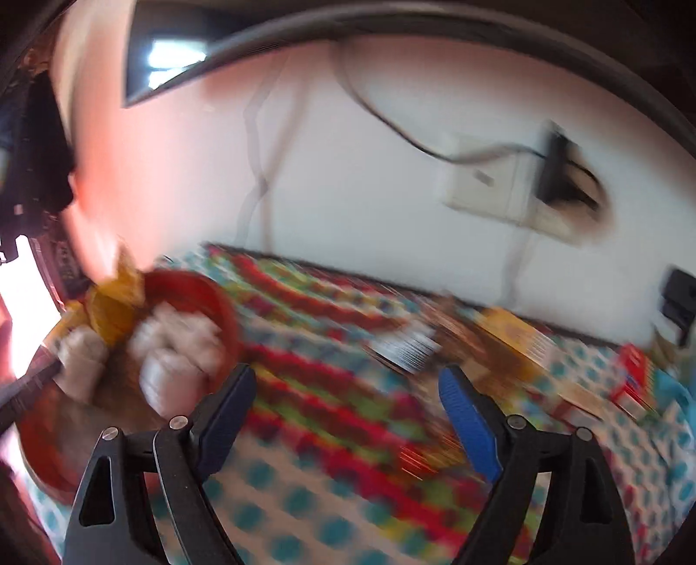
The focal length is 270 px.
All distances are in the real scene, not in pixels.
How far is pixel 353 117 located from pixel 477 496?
0.478 m

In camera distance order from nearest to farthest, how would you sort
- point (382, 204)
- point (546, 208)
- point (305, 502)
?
1. point (305, 502)
2. point (546, 208)
3. point (382, 204)

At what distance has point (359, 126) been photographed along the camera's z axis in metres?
0.310

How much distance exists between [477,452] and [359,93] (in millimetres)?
389

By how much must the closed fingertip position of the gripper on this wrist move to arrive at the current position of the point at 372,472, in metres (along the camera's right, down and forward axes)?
(0.024, 0.135, 0.084)

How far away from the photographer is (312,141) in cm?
34.7

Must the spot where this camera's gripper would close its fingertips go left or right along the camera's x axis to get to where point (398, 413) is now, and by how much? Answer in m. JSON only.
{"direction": "right", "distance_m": 0.057}

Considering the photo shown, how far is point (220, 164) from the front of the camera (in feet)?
1.410

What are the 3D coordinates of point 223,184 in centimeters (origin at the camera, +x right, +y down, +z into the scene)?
(-24.3, -22.0, 45.3)

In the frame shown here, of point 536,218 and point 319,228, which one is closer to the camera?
point 536,218

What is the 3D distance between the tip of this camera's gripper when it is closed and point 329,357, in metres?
0.212

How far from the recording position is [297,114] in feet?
1.081

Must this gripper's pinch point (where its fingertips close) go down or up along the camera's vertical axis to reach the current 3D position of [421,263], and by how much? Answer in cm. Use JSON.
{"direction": "up", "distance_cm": 8.5}

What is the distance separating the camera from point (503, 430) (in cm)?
6.2

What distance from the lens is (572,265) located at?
0.277 m

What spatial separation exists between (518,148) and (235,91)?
45.6 cm

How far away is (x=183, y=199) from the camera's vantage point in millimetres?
520

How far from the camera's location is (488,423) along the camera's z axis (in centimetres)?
6.6

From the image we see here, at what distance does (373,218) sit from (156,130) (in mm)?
595

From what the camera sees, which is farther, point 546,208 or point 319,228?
point 319,228

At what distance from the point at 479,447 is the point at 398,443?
0.204m

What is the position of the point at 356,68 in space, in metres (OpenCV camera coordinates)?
(0.015, -0.308, 0.259)

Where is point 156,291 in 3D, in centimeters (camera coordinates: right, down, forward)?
(-29.5, -0.6, 33.6)

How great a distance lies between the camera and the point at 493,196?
0.289 m

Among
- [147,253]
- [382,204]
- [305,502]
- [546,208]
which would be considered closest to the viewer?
[305,502]

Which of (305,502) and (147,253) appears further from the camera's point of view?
(147,253)

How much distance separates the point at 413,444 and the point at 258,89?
0.545m
